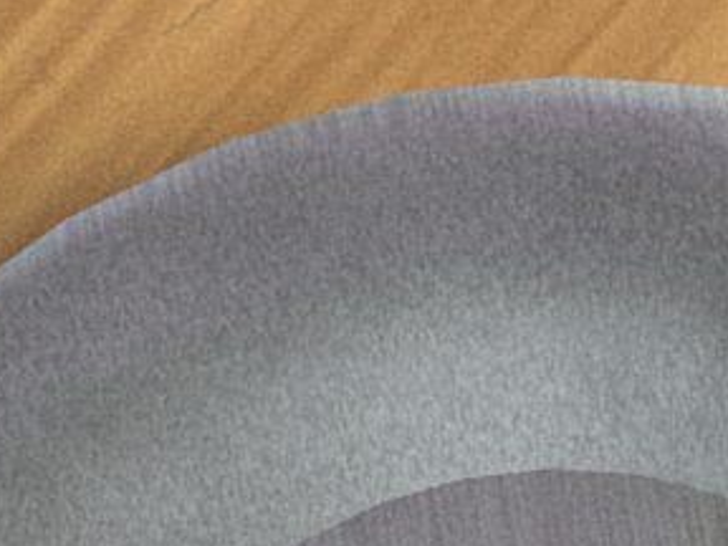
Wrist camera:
Tell which is farther away: the spot at x=448, y=94 or the spot at x=302, y=82.
=> the spot at x=302, y=82
How far from the camera would you say the spot at x=302, y=519 is? (Unit: centimeters)
=> 14.3 centimetres
Between the spot at x=302, y=82 and the spot at x=496, y=236, what's the distance? (Unit: centimeters)
=> 3.3 centimetres
